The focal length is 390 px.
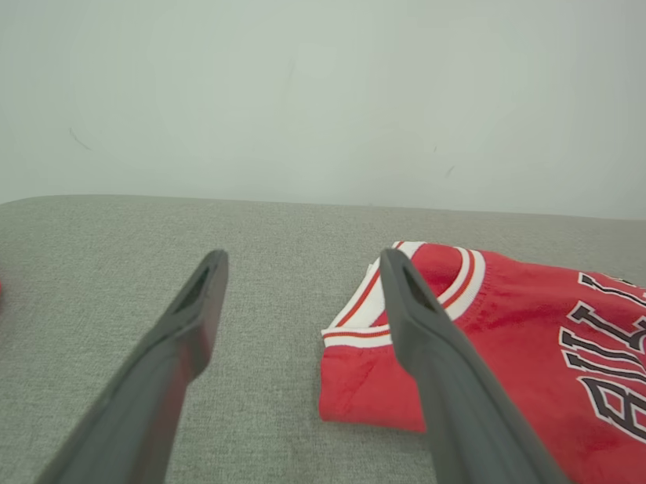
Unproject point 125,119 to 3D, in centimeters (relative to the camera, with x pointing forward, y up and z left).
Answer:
(52.2, 17.6, 28.4)

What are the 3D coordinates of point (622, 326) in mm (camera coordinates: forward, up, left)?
(246, -52, -183)

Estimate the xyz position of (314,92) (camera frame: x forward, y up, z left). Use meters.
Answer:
(0.535, 0.213, 0.013)

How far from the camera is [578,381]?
0.214 meters

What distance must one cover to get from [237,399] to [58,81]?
522 millimetres

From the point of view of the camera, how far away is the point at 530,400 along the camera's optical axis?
0.656ft

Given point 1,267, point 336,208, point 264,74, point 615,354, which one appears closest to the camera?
point 615,354

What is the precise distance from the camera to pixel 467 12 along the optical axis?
0.507 metres

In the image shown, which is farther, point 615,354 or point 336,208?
point 336,208

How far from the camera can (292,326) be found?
25.7 centimetres

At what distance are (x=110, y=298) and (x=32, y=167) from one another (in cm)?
42.5

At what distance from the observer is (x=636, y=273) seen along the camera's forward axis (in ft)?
1.213

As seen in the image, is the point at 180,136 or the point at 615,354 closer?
the point at 615,354

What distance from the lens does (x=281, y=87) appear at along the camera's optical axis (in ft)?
1.729

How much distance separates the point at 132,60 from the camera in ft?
1.601

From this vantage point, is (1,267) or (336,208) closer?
(1,267)

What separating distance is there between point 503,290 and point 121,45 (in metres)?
0.533

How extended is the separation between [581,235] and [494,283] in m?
0.269

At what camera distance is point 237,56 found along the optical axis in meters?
0.501

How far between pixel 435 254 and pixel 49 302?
0.266m

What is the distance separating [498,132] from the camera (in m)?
0.592

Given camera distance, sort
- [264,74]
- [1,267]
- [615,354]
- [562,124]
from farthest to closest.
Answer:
[562,124], [264,74], [1,267], [615,354]

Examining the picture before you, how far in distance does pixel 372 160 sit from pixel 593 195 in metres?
0.386
